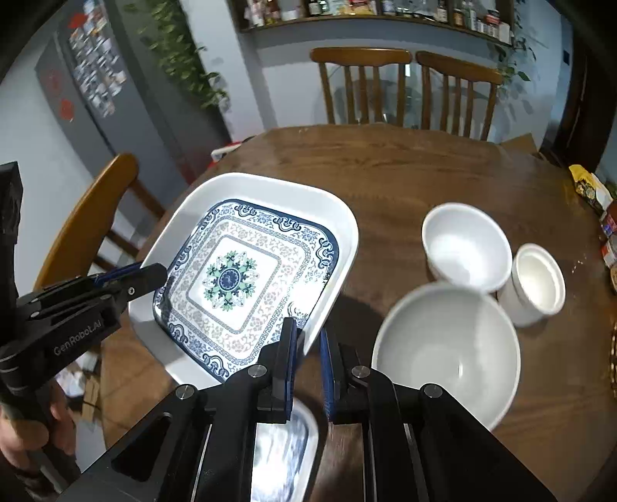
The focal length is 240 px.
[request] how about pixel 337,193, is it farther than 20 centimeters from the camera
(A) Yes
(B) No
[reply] A
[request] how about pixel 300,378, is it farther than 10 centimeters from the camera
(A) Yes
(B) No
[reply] A
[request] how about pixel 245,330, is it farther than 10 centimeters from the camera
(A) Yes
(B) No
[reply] A
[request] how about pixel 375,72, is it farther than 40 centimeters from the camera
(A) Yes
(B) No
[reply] A
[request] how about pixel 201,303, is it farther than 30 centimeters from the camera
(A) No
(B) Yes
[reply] A
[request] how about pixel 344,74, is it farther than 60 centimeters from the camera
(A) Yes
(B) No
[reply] A
